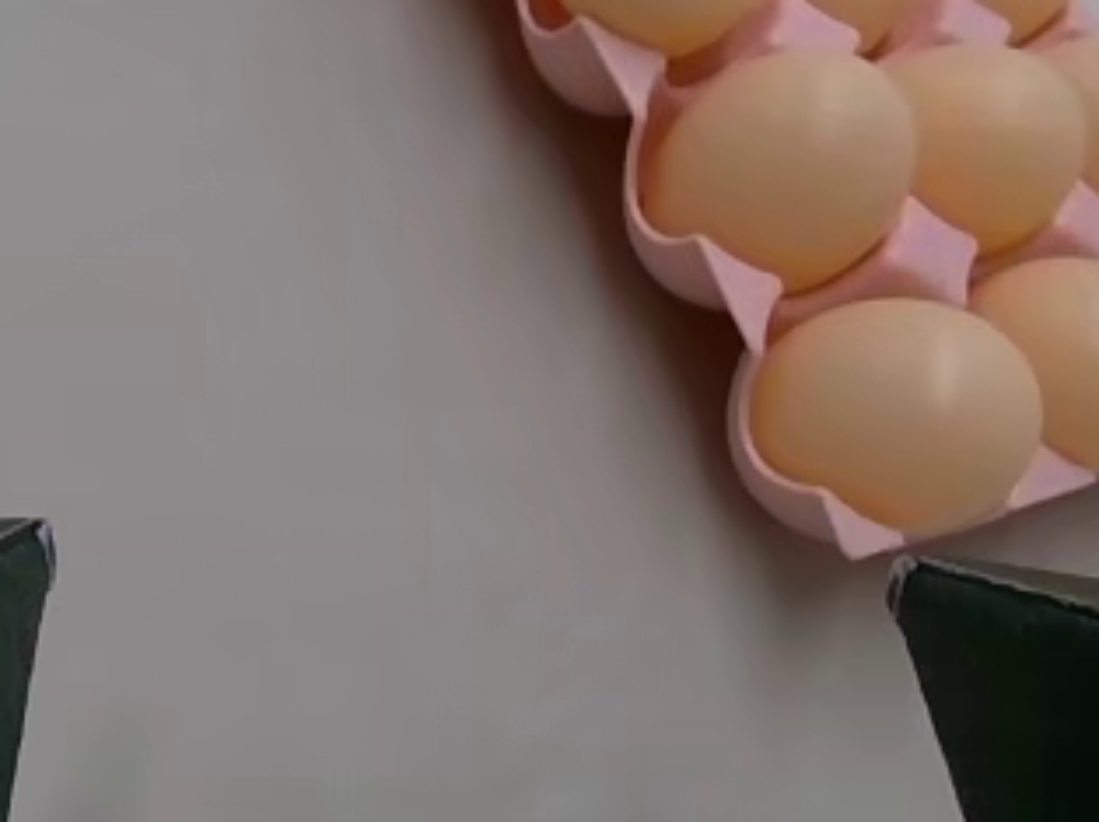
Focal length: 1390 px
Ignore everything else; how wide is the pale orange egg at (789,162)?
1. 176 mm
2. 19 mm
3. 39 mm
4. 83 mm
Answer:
3
